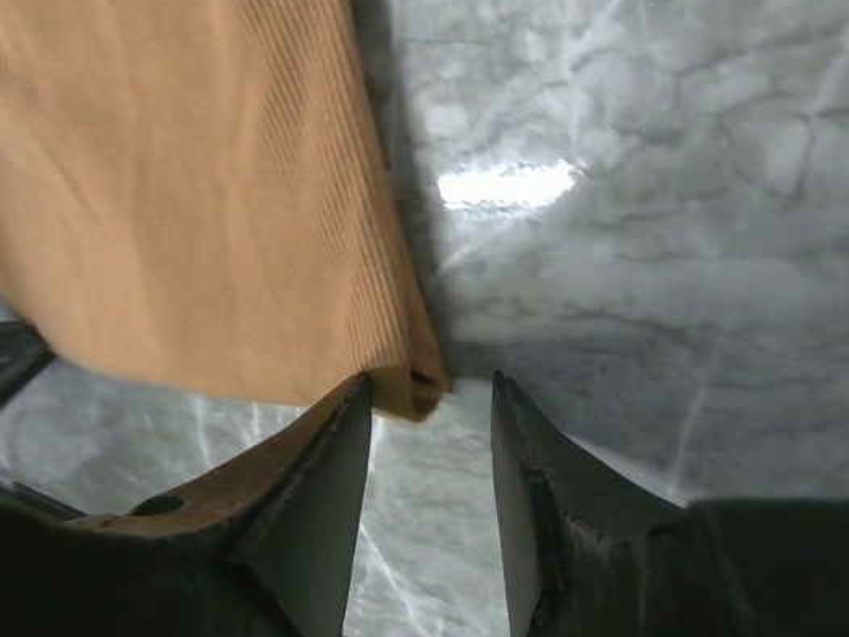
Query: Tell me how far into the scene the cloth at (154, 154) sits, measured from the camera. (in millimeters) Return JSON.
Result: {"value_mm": 160}
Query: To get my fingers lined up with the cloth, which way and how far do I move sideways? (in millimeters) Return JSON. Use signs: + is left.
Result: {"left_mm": 71}
